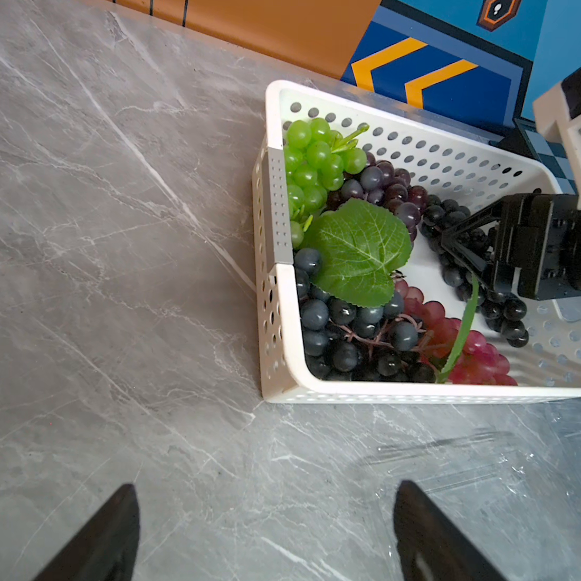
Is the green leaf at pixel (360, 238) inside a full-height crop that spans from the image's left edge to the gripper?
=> no
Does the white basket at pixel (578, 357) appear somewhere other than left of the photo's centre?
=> yes
